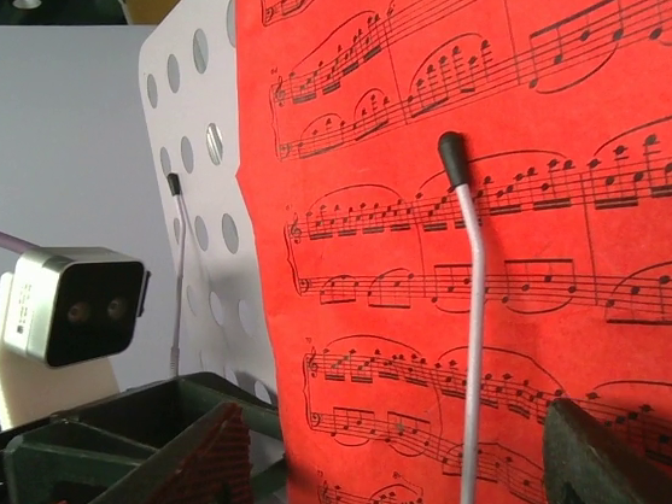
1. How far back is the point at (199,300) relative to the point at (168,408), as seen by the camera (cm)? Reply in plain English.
Something like 7.6 centimeters.
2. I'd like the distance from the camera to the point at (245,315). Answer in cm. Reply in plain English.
Estimated at 26.5 centimeters.
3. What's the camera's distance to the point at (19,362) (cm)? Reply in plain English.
The depth is 21.5 centimeters.
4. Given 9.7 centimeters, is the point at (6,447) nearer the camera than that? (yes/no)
No
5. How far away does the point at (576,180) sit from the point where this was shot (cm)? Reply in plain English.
The camera is 9.4 centimeters from the point at (576,180).
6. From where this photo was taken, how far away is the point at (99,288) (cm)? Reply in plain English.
21.5 centimeters, roughly.
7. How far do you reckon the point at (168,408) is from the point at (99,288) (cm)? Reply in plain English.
I get 6.4 centimeters.
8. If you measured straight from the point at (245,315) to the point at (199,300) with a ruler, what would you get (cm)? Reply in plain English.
Looks like 6.2 centimeters.
